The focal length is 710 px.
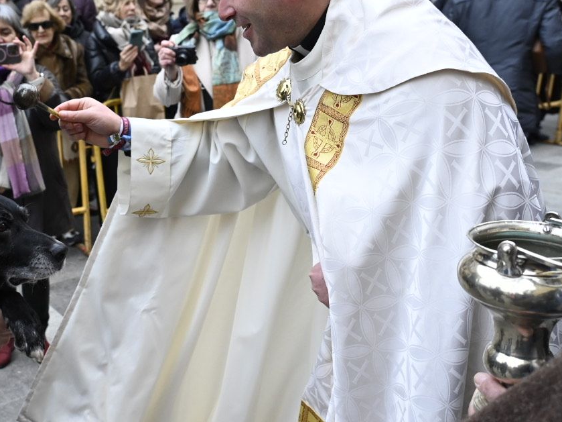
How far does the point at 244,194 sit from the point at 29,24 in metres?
2.97

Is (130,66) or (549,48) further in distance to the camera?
(549,48)

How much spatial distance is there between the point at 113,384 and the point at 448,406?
125 cm

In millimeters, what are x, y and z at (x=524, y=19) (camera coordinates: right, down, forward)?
(2002, -1599, 6200)

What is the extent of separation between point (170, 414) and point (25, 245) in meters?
0.90

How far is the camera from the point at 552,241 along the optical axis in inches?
51.9

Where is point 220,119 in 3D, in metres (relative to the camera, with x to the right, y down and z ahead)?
(-0.21, -0.31, 2.38)

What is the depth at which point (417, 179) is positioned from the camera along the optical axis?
176 centimetres

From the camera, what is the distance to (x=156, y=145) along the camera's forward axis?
237cm

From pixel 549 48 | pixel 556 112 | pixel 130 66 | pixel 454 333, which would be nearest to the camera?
pixel 454 333

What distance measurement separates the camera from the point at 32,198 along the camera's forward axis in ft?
13.5

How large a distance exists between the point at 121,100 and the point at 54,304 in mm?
1618

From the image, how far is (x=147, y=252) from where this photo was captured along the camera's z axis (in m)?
2.47

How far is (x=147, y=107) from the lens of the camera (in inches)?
201

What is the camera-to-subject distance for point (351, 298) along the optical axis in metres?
1.77

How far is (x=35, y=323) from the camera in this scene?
209cm

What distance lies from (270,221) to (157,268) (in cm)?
43

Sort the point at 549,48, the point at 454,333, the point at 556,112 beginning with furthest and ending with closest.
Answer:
the point at 556,112 > the point at 549,48 > the point at 454,333

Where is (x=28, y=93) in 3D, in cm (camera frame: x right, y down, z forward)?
(-110, -51, 296)

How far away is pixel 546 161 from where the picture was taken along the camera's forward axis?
27.1 ft

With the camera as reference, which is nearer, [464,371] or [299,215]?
[464,371]

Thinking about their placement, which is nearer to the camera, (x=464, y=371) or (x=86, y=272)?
(x=464, y=371)

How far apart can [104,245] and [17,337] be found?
1.65ft
